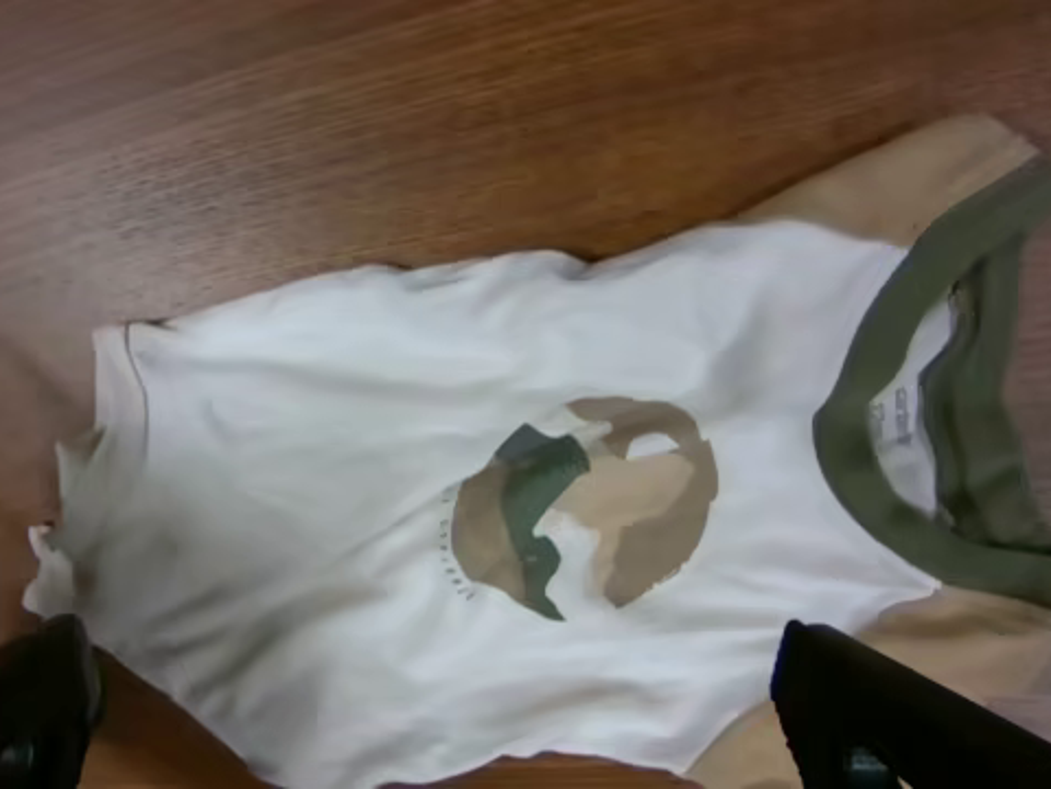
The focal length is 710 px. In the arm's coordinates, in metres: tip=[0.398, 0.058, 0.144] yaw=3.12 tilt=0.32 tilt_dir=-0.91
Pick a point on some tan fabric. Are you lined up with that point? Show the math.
Tan fabric: at (975, 638)
Going straight down, the gripper lands at: (545, 416)
Error right in the picture ~ 0.139 m
Error up in the picture ~ -0.065 m
Picture right, in the arm's axes = (cos(yaw), sin(yaw)) = (cos(3.12), sin(3.12)) = (-1.000, 0.022)
Picture up, in the arm's axes = (-sin(yaw), cos(yaw)) = (-0.022, -1.000)
Move = error right * picture right + error up * picture up = 0.139 * (-1.000, 0.022) + (-0.065) * (-0.022, -1.000) = (-0.138, 0.068) m
Target = tip + move = (0.398, 0.058) + (-0.138, 0.068) = (0.260, 0.126) m
Distance to move = sqrt((-0.138)**2 + 0.068**2) = 0.154 m
Lined up (within 0.02 m)? 0.154 >= 0.02, so no
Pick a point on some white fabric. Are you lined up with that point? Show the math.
White fabric: at (305, 406)
Going straight down, the gripper lands at: (545, 416)
Error right in the picture ~ -0.088 m
Error up in the picture ~ -0.001 m
Picture right, in the arm's axes = (cos(yaw), sin(yaw)) = (cos(3.12), sin(3.12)) = (-1.000, 0.022)
Picture up, in the arm's axes = (-sin(yaw), cos(yaw)) = (-0.022, -1.000)
Move = error right * picture right + error up * picture up = -0.088 * (-1.000, 0.022) + (-0.001) * (-0.022, -1.000) = (0.088, -0.001) m
Target = tip + move = (0.398, 0.058) + (0.088, -0.001) = (0.486, 0.057) m
Distance to move = sqrt(0.088**2 + (-0.001)**2) = 0.088 m
Lined up (within 0.02 m)? 0.088 >= 0.02, so no
